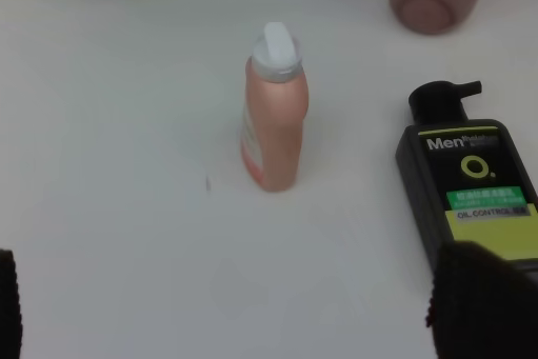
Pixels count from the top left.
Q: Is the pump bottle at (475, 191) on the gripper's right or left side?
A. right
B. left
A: A
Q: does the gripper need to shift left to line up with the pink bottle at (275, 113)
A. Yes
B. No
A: B
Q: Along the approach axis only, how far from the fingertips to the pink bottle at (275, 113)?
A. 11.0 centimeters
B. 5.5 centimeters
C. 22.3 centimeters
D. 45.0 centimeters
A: C
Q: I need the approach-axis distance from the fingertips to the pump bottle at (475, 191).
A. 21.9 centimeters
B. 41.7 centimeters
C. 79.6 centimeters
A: A
